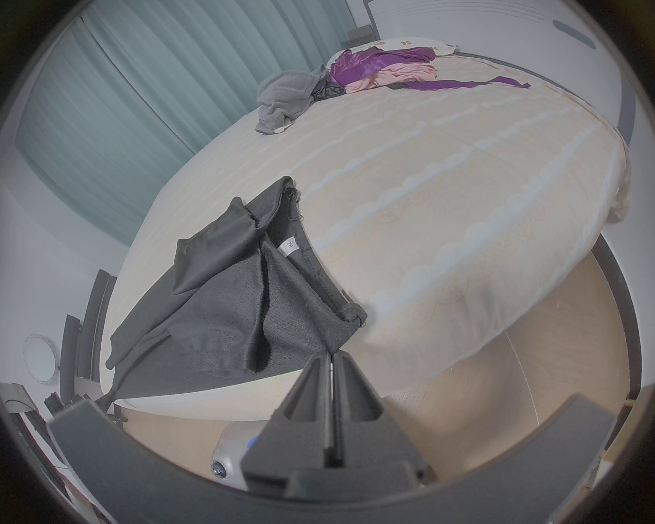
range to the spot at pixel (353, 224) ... 15.1 cm
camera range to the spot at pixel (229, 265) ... 16.9 cm
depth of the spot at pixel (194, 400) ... 12.9 cm
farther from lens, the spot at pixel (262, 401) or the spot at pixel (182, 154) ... the spot at pixel (182, 154)
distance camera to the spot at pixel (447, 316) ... 9.5 cm
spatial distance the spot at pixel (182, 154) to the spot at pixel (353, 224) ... 184.6 cm
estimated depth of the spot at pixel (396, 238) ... 12.8 cm
